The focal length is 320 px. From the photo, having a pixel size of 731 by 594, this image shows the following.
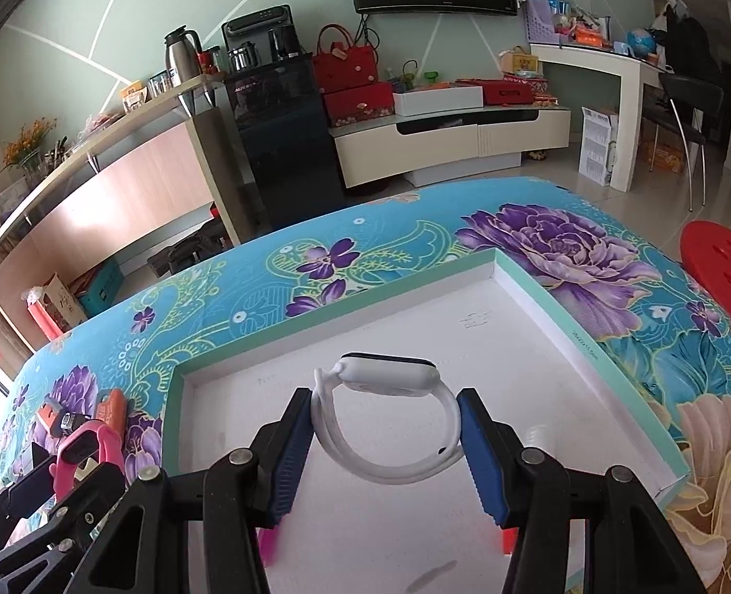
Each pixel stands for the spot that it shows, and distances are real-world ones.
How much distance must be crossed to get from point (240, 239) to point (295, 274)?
771mm

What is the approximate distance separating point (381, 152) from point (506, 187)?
37.31 inches

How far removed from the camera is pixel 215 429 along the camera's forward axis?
20.8 cm

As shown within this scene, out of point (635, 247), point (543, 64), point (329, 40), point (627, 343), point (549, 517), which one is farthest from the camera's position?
point (543, 64)

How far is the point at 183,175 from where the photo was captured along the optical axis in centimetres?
114.5

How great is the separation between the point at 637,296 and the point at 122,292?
6.217ft

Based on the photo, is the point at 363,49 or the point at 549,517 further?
the point at 363,49

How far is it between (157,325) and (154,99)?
721 millimetres

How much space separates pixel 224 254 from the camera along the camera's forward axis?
1.280 feet

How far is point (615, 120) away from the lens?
3.284 feet

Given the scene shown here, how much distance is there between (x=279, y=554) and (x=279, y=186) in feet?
3.99

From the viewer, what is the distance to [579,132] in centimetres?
155.1

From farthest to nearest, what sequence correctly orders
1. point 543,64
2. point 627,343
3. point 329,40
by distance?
point 543,64 → point 329,40 → point 627,343

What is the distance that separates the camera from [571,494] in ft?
0.18

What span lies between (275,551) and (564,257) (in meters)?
0.34

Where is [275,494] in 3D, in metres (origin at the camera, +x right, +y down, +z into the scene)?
(-0.022, 0.047, 0.064)

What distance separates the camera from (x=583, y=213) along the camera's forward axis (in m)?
0.32

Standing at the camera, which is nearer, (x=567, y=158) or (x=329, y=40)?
(x=329, y=40)

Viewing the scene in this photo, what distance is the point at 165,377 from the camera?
0.856 feet

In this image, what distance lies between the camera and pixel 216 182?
0.85 meters

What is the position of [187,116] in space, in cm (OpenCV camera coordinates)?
(-53.4, -54.1, 73.3)

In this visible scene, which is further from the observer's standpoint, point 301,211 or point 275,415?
point 301,211

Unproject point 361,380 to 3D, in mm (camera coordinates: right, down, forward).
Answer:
(-2, 29, 110)
